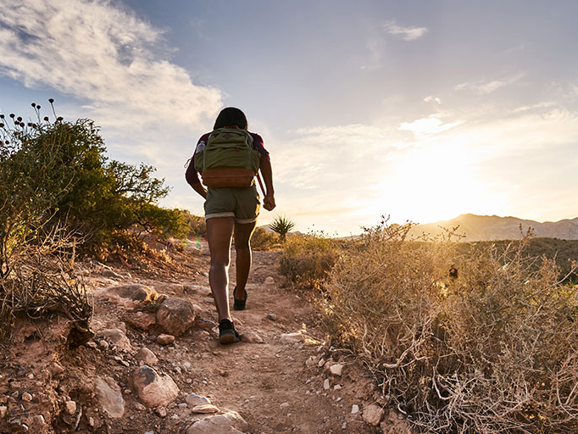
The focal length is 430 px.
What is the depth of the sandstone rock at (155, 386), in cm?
292.0
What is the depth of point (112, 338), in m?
3.24
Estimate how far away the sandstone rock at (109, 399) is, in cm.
267.2
